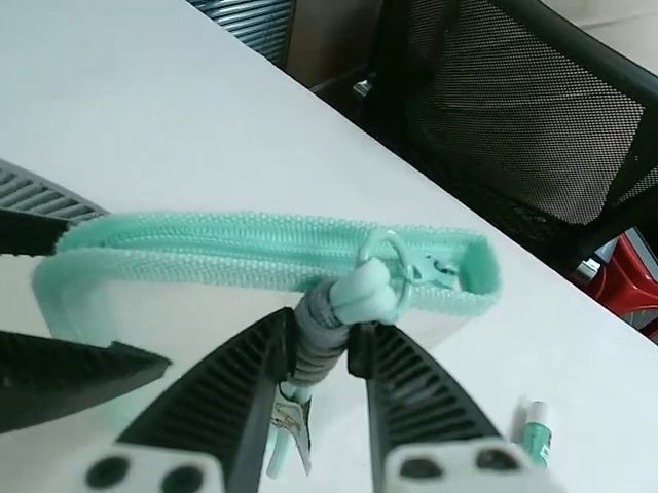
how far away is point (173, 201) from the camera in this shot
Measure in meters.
0.375 m
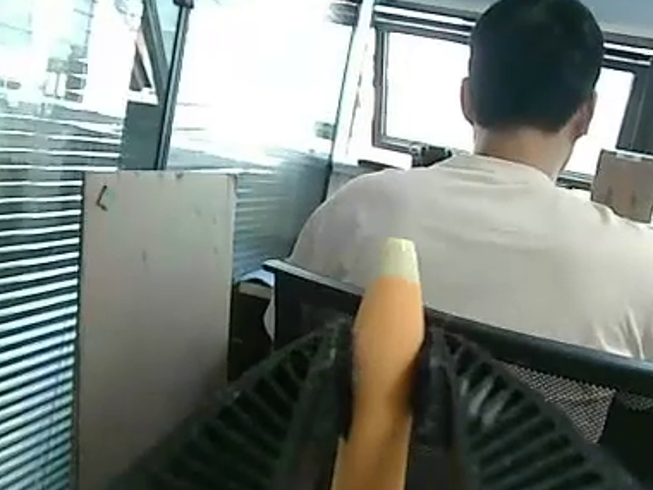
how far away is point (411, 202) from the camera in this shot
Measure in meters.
0.870 m
